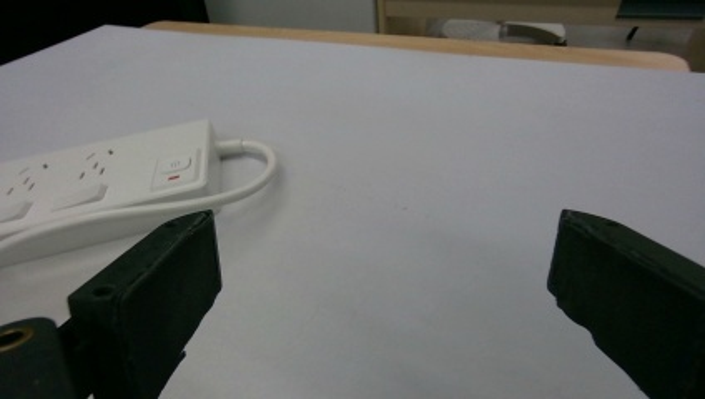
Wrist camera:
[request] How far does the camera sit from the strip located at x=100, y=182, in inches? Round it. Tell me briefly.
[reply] The strip located at x=100, y=182 is at a depth of 9 inches.
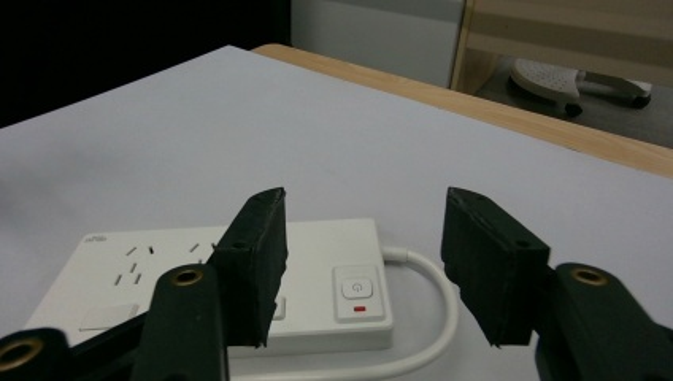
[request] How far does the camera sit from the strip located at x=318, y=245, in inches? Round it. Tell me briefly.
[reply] The strip located at x=318, y=245 is at a depth of 9 inches.
